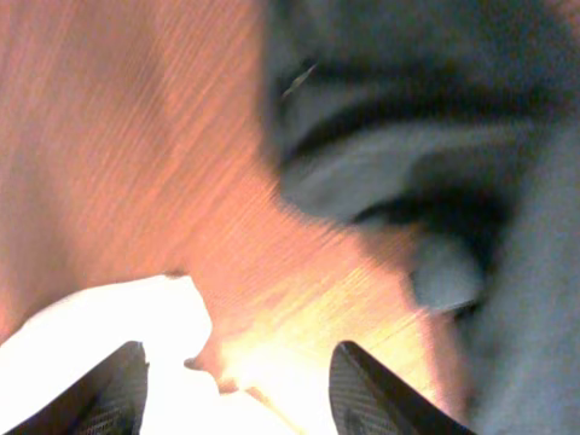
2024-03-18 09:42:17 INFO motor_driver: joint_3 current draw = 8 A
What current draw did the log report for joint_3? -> 8 A
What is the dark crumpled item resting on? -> A wooden surface
In the robot's wrist image, does the tool tip move up or down to aim at the dark garment at (x=459, y=145)? -> up
Tell me the gap between the fingertips and the point at (x=98, y=338). Measure in inches. Leave out the unit. -> 14.2
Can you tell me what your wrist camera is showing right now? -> A blurry view of a dark, crumpled fabric-like item and a bright white item on a reddish-brown wooden surface, with two black gripper fingers at the bottom edge.
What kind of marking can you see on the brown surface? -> Streaky wood grain
Where's the dark garment at (x=459, y=145) relative to the claw, left or right? -> right
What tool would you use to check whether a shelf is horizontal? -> A spirit level
